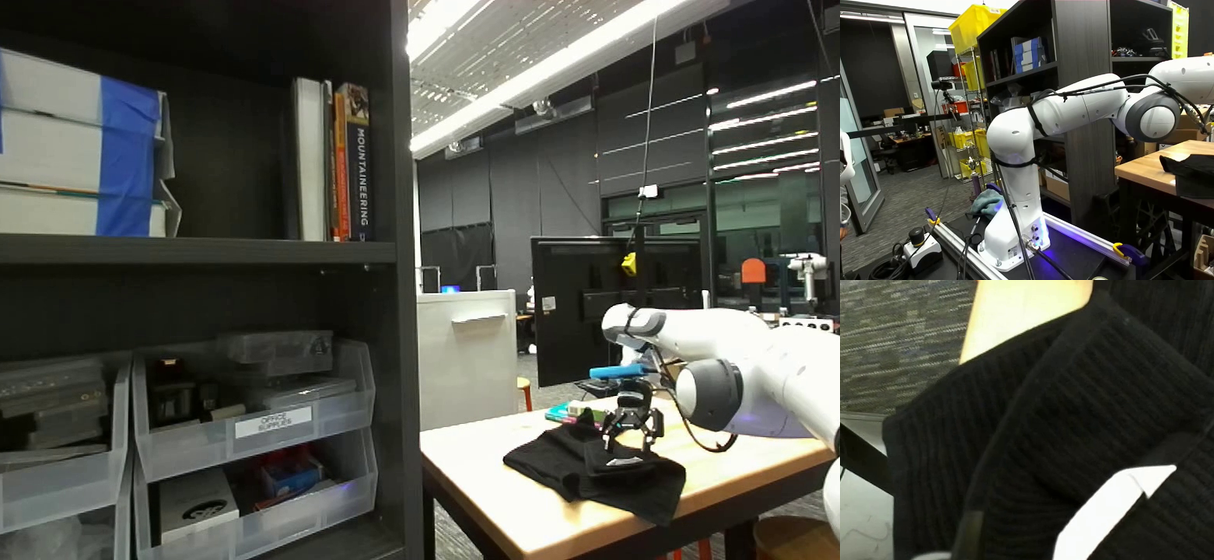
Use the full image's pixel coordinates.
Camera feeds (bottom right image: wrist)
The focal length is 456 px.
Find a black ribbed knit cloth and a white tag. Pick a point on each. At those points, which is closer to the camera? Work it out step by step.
Black ribbed knit cloth: at (1026, 431), depth ≈ 20.9 cm
White tag: at (1098, 519), depth ≈ 18.1 cm
Compare the depths: 18.1 < 20.9
Closer to the camera: white tag
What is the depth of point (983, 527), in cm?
14.6
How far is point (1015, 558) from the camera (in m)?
0.19
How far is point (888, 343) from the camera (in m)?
1.61
